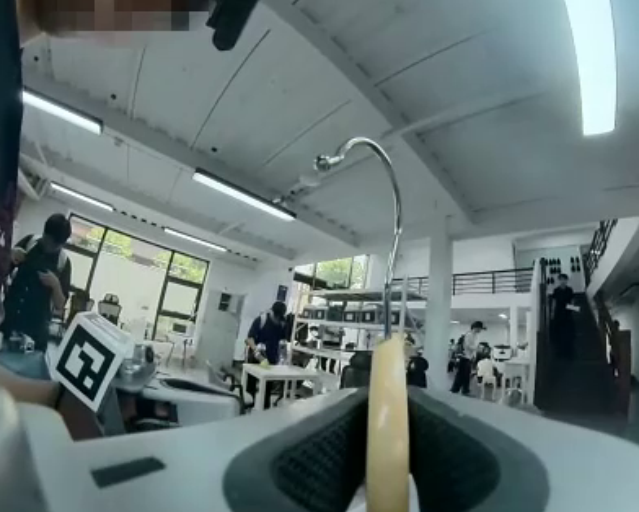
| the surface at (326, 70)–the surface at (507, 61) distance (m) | 1.05 |
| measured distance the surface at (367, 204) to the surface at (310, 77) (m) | 1.71 |
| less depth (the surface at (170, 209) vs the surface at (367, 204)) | surface at (367, 204) |
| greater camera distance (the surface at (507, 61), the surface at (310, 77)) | surface at (310, 77) |
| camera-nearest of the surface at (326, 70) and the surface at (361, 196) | surface at (326, 70) |
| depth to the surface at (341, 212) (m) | 3.33 |
